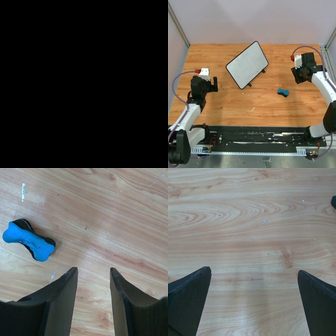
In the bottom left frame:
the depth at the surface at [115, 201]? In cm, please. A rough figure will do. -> 24
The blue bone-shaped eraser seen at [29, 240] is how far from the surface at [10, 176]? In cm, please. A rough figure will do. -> 9
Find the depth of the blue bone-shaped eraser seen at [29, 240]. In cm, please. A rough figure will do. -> 23
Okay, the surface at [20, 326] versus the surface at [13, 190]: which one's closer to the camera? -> surface at [20, 326]
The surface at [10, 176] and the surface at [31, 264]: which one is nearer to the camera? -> surface at [10, 176]
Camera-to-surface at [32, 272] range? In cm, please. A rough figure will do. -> 28
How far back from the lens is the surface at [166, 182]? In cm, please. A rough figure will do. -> 23
